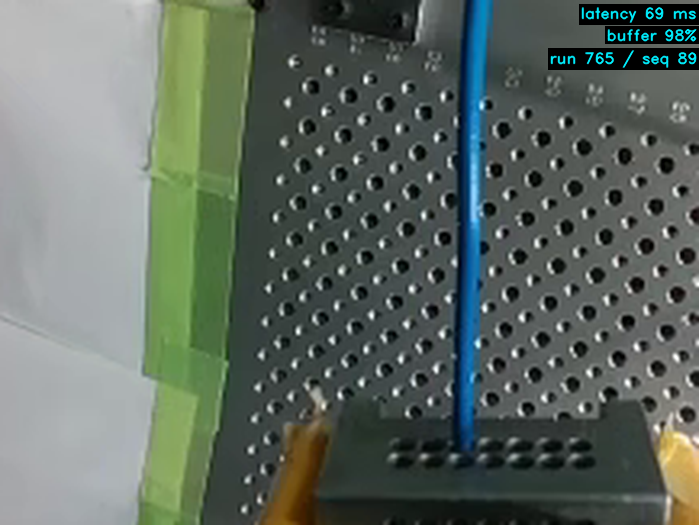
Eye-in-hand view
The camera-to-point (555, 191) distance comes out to 464 mm.
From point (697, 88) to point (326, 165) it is 187 mm.
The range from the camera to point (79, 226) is 570 mm.
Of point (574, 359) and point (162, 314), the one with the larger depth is point (162, 314).
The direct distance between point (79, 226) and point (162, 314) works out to 67 mm.
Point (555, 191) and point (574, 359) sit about 87 mm from each other.
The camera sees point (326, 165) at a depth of 505 mm.
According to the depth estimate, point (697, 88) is 430 mm from the camera.
